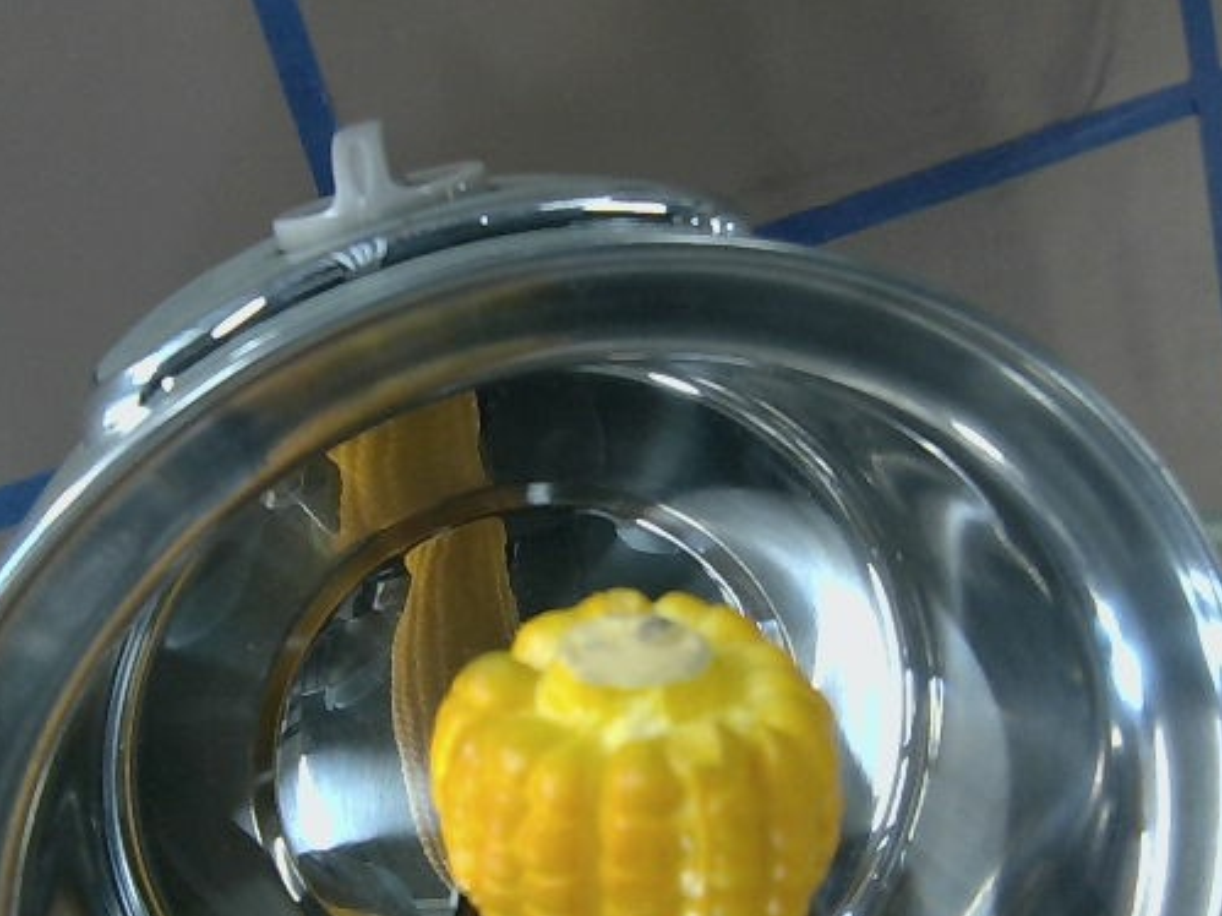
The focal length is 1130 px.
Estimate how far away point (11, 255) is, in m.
0.26
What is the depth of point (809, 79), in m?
0.29
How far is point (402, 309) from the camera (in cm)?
15.8
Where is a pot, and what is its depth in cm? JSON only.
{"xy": [155, 836], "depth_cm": 23.3}
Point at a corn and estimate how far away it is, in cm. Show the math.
Position in the image: (635, 767)
Edges: (446, 851), (833, 851)
Size in pixels = 833 - 446 = 387 px
Actual size ~ 4.5 cm
Distance from the camera = focal length * actual size / size in pixels = 1130 * 4.5 / 387 = 13.1 cm
